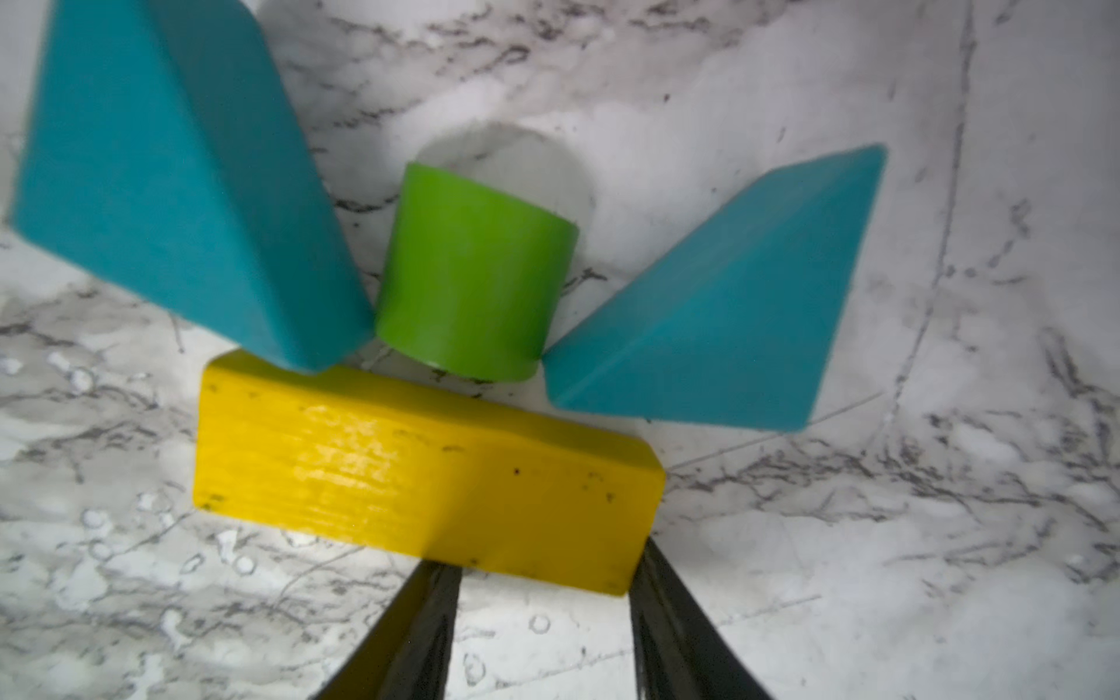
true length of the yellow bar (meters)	0.092
